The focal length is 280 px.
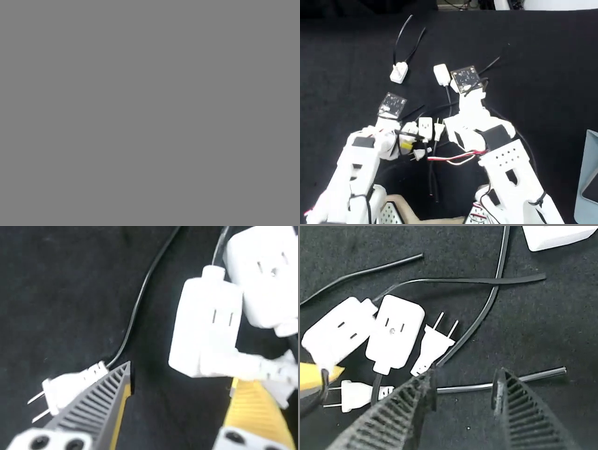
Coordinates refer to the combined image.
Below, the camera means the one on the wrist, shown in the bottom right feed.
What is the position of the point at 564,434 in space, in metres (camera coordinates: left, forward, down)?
(-0.037, 0.091, 0.031)

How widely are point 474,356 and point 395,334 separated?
6.1cm

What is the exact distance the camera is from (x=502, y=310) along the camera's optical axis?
8.41 inches

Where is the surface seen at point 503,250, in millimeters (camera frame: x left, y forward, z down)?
(-42, 216, -66)

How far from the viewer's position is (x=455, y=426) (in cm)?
21.1

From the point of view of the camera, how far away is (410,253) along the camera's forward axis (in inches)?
8.92

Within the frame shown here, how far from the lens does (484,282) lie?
0.21 meters

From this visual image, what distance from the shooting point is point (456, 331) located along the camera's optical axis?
0.711ft

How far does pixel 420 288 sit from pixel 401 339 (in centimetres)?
4.5

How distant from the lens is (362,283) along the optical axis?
9.04 inches

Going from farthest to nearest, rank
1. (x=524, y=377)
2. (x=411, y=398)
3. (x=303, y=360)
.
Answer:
(x=303, y=360) > (x=524, y=377) > (x=411, y=398)

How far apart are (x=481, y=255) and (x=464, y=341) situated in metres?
0.07

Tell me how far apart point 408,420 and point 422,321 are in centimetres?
12.8

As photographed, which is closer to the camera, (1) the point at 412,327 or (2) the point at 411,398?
(2) the point at 411,398

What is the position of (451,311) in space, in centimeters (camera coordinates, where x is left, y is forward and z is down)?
(-0.2, 21.9, -2.0)

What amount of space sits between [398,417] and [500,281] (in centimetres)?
14.6

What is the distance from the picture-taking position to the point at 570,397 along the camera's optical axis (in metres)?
0.20

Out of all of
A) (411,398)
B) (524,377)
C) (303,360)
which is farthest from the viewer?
(303,360)

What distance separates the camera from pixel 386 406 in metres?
0.10

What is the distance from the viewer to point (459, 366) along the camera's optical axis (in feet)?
0.70

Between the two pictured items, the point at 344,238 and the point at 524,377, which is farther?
the point at 344,238

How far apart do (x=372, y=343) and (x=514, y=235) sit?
0.13 m

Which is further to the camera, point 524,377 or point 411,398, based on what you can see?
point 524,377
